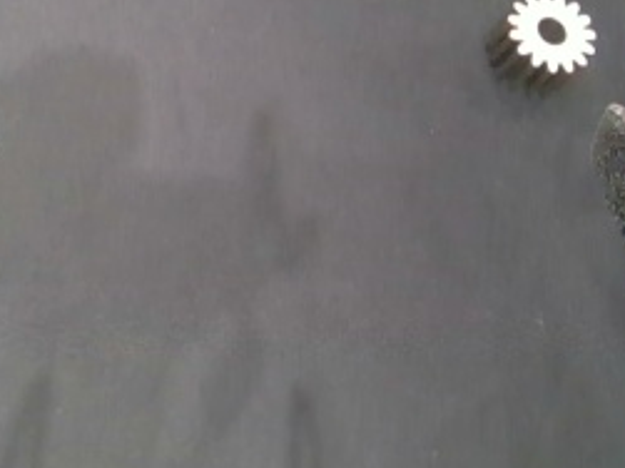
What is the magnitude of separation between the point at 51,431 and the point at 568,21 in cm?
29.1

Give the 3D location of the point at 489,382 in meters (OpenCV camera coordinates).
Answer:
(0.072, 0.061, 0.355)

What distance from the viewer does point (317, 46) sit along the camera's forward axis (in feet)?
1.239

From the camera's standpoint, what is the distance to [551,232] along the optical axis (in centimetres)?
37.9

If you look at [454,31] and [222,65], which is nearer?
[222,65]

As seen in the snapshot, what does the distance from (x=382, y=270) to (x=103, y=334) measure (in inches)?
4.75

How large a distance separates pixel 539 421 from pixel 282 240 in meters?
0.129

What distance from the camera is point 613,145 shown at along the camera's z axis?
0.126m

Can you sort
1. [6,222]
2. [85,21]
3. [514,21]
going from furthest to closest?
[514,21], [85,21], [6,222]

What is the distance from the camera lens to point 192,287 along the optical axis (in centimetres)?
33.5

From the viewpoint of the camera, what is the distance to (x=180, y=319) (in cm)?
33.1

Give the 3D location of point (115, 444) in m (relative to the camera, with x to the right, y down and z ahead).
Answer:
(-0.076, 0.080, 0.313)

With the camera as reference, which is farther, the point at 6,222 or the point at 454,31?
the point at 454,31

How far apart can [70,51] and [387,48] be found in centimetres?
14.9

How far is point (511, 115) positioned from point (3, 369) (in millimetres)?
254

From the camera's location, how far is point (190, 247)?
13.34 inches

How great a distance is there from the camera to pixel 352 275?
13.87 inches

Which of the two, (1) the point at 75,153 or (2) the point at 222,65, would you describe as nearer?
(1) the point at 75,153

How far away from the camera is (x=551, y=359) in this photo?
1.193 feet

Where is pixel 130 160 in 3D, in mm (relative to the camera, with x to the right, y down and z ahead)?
(-79, -32, 342)

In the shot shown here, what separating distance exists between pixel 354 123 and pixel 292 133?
0.030 m

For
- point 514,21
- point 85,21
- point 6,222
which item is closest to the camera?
point 6,222

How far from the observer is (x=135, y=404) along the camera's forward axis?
1.044ft
